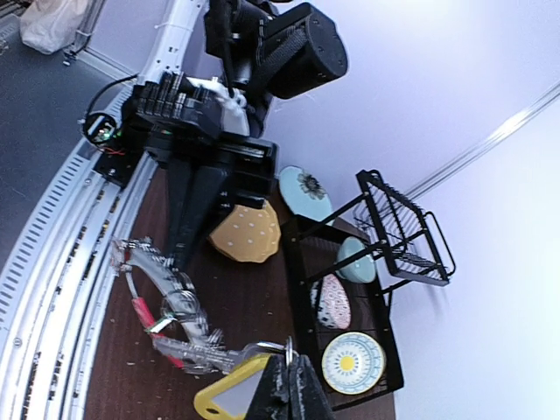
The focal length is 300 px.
Prompt: Which one is closer to the lens, point (132,336) or point (428,127), in this image?
Response: point (132,336)

Prompt: closest to cam between point (226,304) and point (161,162)?
Response: point (161,162)

Prompt: Give me the range from the camera to point (154,311). Answer in centimetres. A rough figure will do. Leave out the unit.
Response: 39

Prompt: Say whether point (241,46) is located less than 40 cm from the camera that shot this.
Response: Yes.

